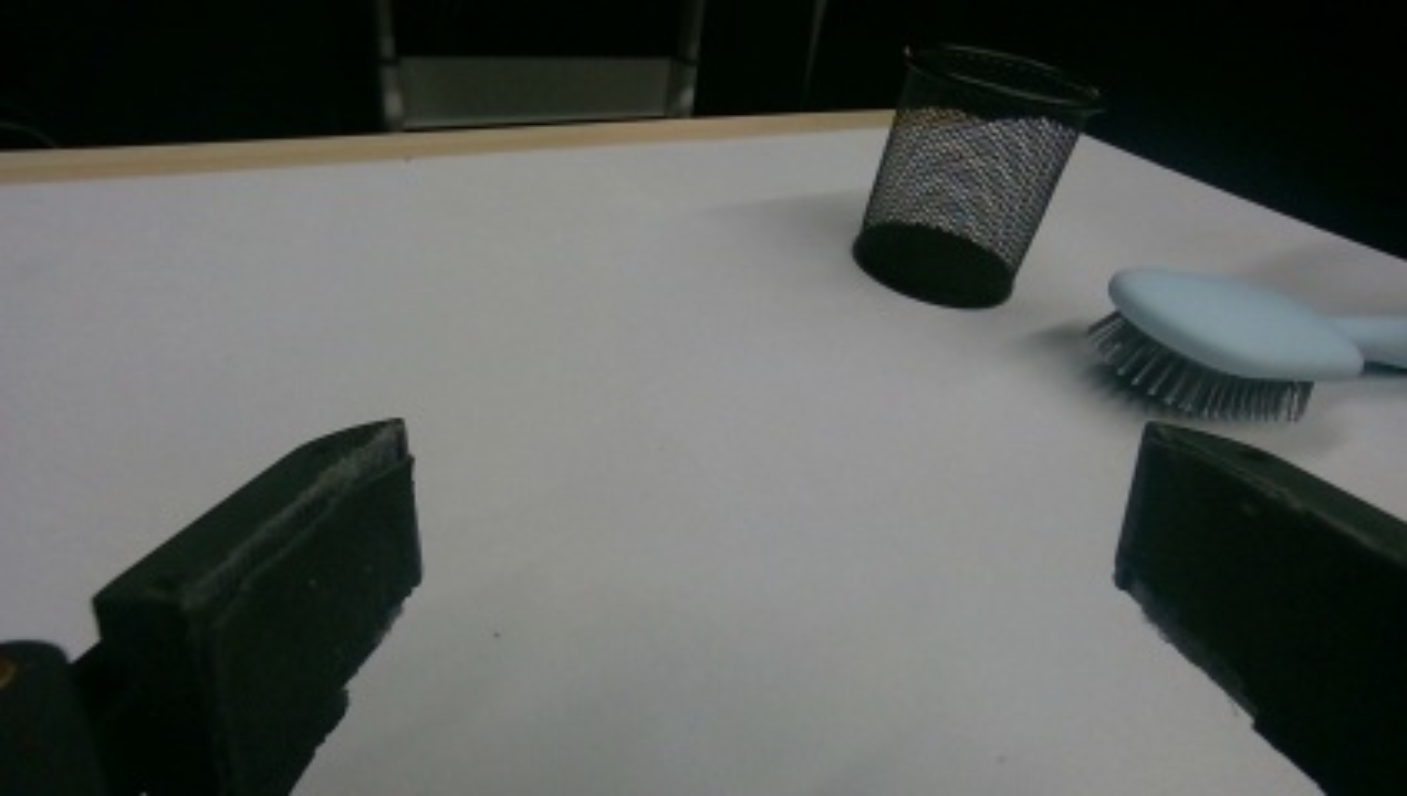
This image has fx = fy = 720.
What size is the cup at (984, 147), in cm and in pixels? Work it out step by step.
True size ≈ 12.4 cm
Endpoints: (942, 302), (1010, 56)
Apparent size = √((1010 - 942)² + (302 - 56)²) = 255 px
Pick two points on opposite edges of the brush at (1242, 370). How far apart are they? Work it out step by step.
True size ≈ 5.4 cm
Endpoints: (1233, 418), (1259, 291)
Apparent size = √((1259 - 1233)² + (418 - 291)²) = 130 px
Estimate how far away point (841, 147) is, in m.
0.521
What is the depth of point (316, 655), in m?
0.066
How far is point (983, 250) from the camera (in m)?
0.331
